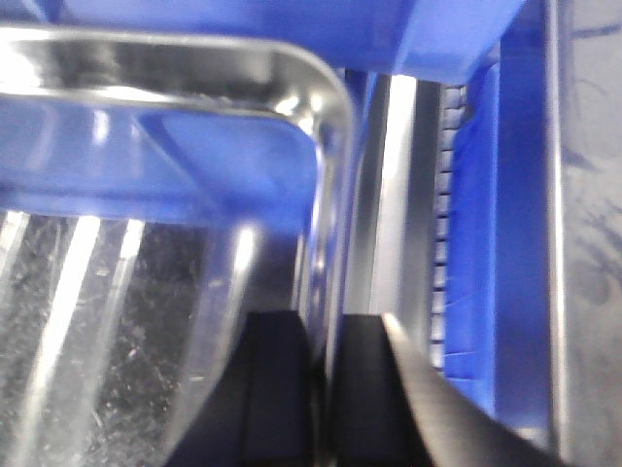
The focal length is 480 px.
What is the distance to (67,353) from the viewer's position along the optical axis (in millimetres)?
234

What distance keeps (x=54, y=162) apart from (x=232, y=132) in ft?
0.299

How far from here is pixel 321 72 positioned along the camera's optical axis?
16.6 centimetres

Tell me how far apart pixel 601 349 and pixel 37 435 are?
235 mm

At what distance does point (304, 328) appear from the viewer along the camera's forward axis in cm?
10.9

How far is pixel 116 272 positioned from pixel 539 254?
194mm

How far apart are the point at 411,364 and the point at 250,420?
35mm

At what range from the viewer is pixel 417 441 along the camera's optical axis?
7.2 cm

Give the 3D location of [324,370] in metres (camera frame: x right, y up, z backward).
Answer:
(0.003, -0.031, -0.100)

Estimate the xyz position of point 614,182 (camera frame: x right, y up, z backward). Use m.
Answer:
(0.076, 0.010, -0.120)

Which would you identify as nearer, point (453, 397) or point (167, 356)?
point (453, 397)

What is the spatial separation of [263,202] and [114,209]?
0.080 metres

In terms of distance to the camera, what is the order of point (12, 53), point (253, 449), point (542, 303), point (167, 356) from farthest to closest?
point (167, 356), point (12, 53), point (542, 303), point (253, 449)

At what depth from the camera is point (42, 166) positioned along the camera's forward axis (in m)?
0.230

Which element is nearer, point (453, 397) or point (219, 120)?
point (453, 397)

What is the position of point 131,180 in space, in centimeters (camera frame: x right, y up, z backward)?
(-8.8, 2.0, -23.9)

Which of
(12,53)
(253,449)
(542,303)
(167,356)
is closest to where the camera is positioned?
(253,449)

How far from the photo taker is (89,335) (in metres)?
0.236

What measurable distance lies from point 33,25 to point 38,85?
2.3 cm

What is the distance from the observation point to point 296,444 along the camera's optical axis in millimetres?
72

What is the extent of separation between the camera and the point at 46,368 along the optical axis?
0.760 ft

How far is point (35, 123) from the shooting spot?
208 millimetres
